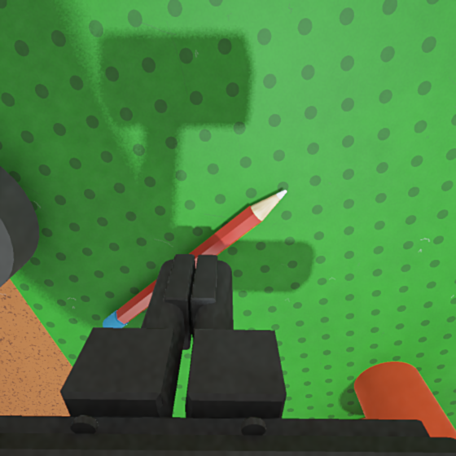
the pencil distance from lens: 134mm
point (331,105) distance from lens: 112mm
point (336,225) distance from lens: 137mm
point (208,146) distance from lens: 120mm
